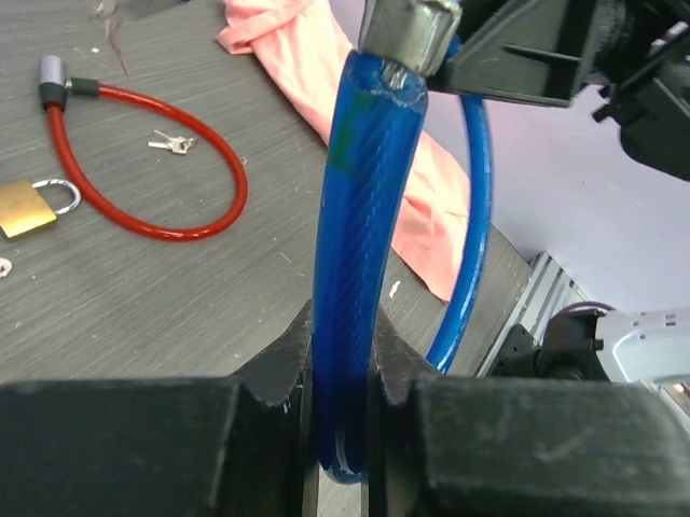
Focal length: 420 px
Operator: Tell me which of pixel (61, 256) and pixel (207, 260) is more distant from the lens.
Robot: pixel (207, 260)
Operator: Give the depth of pixel (601, 129) relative to the camera.
Robot: 0.628 m
Operator: Pick the farther one: pixel (73, 186) or pixel (152, 156).
Robot: pixel (152, 156)
Operator: What's the distance from my viewpoint to pixel (54, 72)?
Robot: 0.423 m
Operator: Distance from camera to pixel (58, 249): does it exceed 0.19 m? Write 1 for yes and 0 for no.
Robot: 1
Operator: Estimate the true distance between pixel (61, 256) and pixel (152, 156).
Robot: 0.149 m
